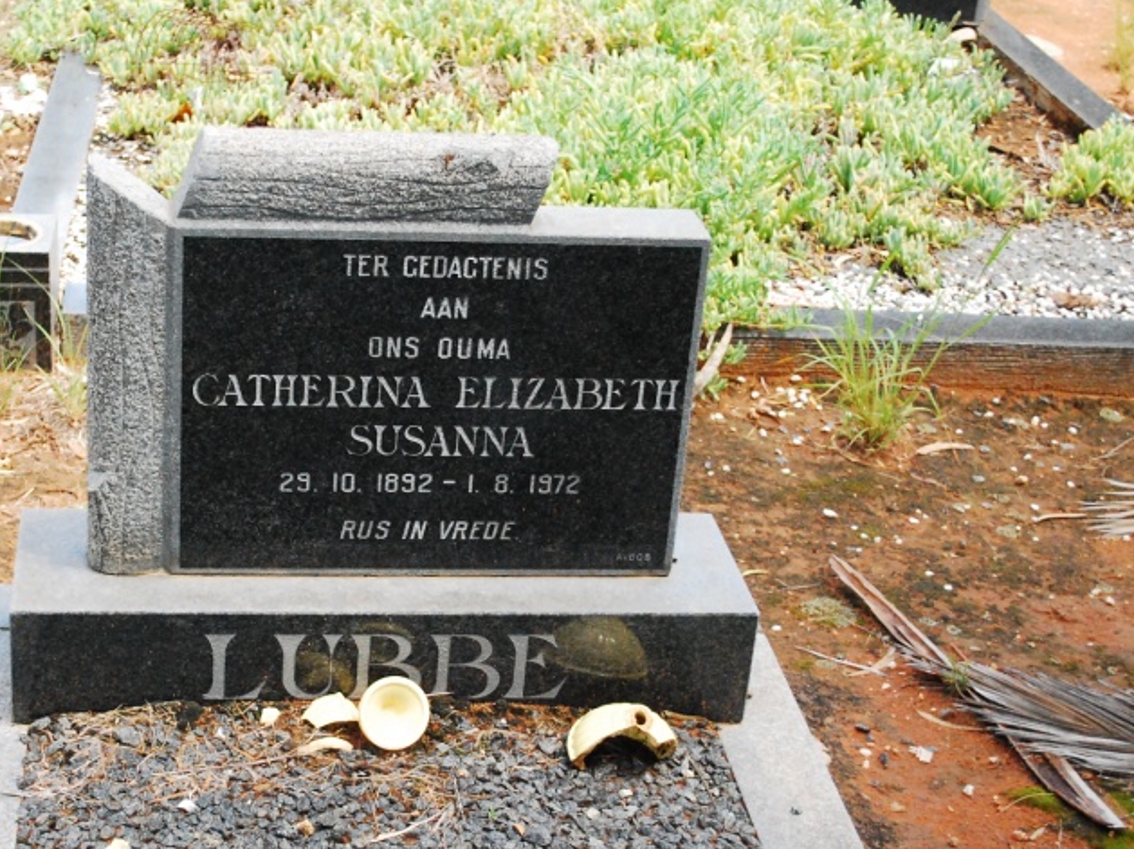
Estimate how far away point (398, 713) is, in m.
2.473
